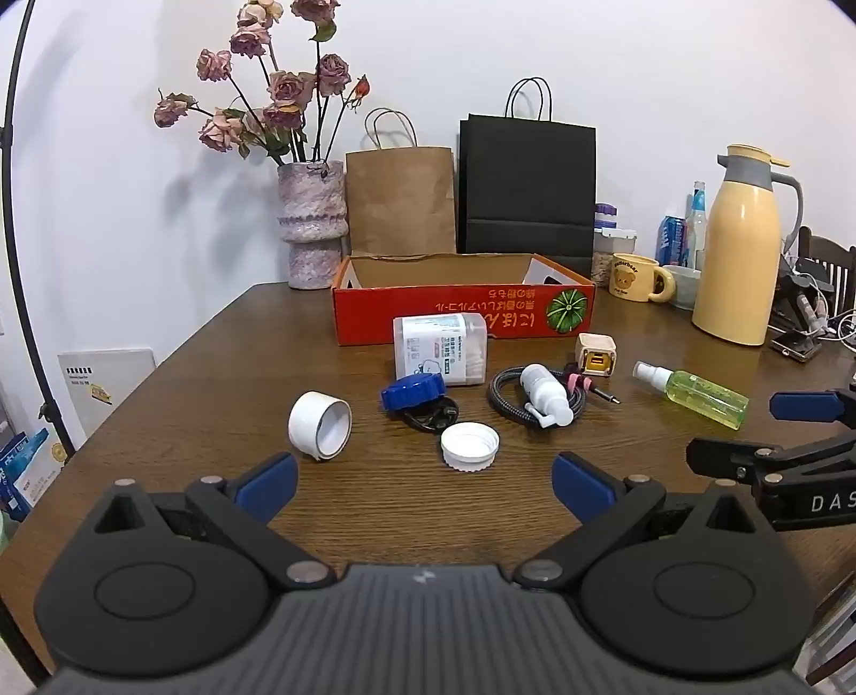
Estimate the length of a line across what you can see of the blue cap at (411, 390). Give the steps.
Actual size ≈ 5.3 cm
Edges: (381, 401), (443, 380)
Apparent size = √((443 - 381)² + (401 - 380)²) = 65 px
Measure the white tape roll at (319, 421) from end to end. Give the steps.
Actual size ≈ 4.4 cm
Edges: (310, 455), (329, 396)
Apparent size = √((329 - 310)² + (455 - 396)²) = 62 px
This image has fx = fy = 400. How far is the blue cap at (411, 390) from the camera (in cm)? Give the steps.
Distance = focal length · actual size / apparent size = 400 · 5.3 / 65 = 32.6 cm
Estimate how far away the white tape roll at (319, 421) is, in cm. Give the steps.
Distance = focal length · actual size / apparent size = 400 · 4.4 / 62 = 28.4 cm
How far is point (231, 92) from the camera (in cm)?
65.5
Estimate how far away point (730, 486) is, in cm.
7.5
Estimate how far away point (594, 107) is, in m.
0.712
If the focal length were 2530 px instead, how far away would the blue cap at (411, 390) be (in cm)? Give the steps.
Distance = focal length · actual size / apparent size = 2530 · 5.3 / 65 = 206.3 cm
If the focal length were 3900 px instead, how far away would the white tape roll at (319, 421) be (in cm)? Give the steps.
Distance = focal length · actual size / apparent size = 3900 · 4.4 / 62 = 276.8 cm
